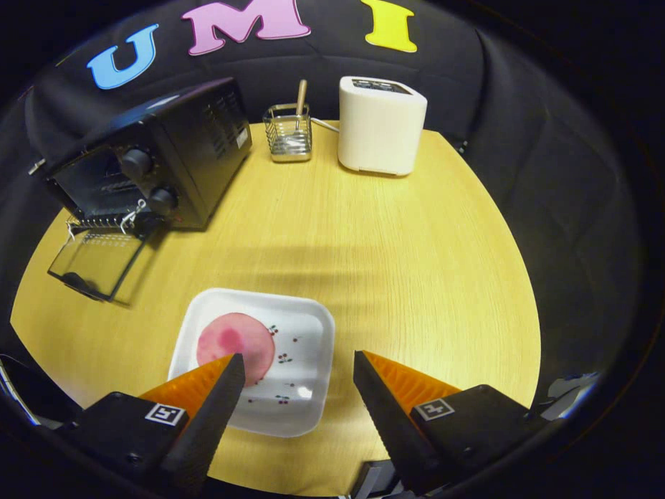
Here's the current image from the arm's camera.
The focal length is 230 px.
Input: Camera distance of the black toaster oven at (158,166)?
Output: Roughly 18.4 centimeters.
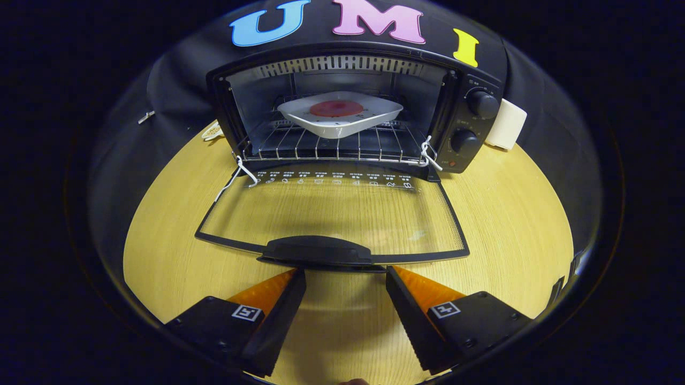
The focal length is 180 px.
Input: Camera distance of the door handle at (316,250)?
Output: Roughly 13.2 centimeters.
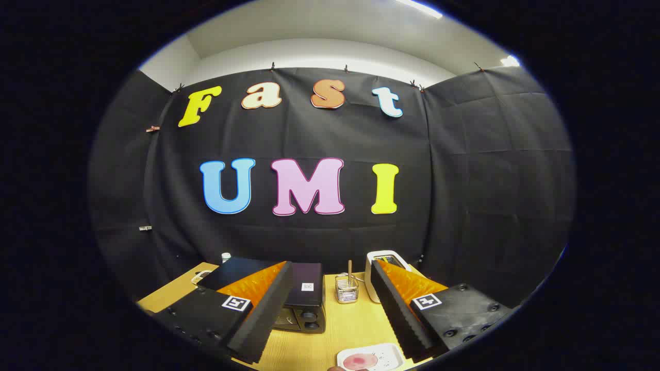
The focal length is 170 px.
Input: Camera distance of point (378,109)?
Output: Roughly 91.4 centimeters.
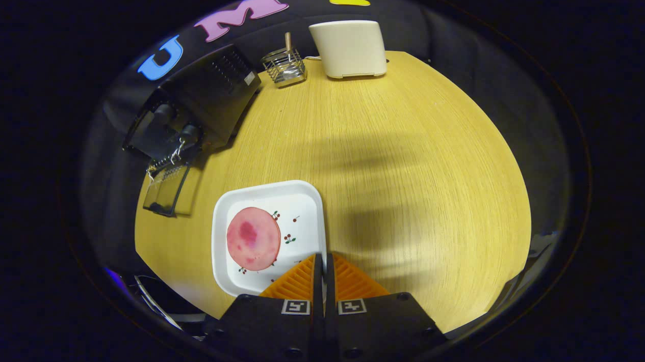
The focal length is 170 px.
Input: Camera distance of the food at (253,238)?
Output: Roughly 17.5 centimeters.
